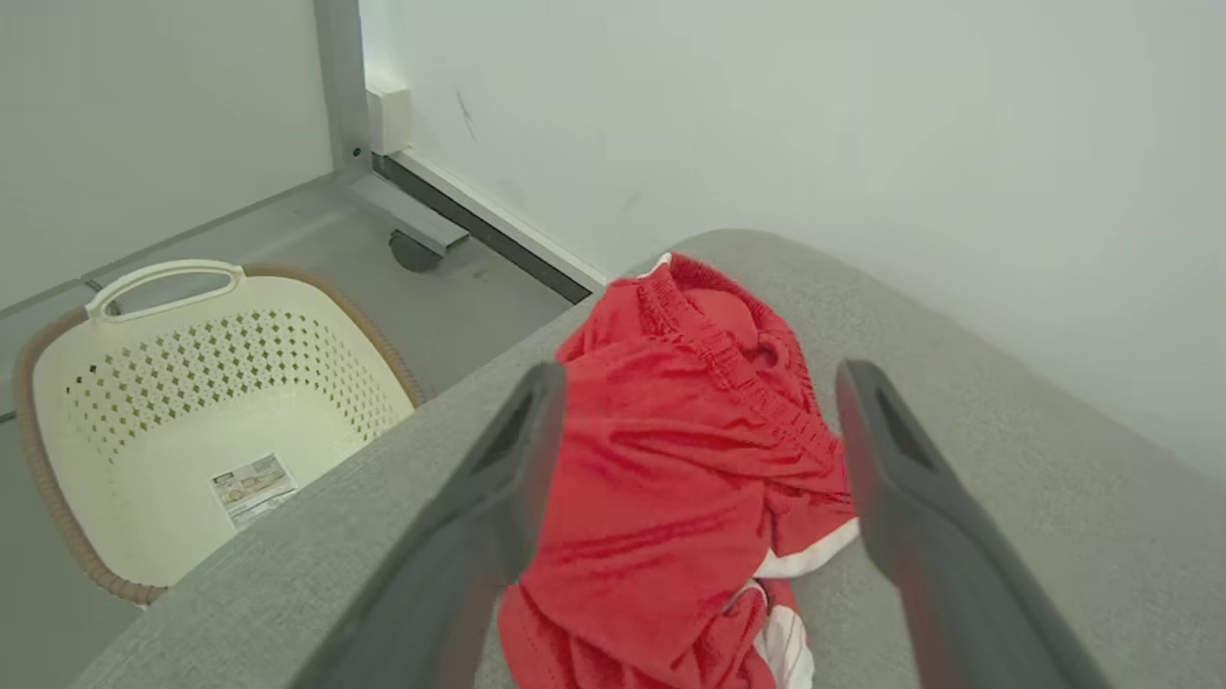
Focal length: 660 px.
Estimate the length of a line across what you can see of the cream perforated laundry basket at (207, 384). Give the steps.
Physical span ~ 27.3 cm
Edges: (46, 502), (336, 292)
Apparent span = sqrt((336 - 46)**2 + (502 - 292)**2) = 358 px
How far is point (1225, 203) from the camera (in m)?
0.452
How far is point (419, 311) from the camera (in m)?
0.818
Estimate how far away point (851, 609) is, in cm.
27.4
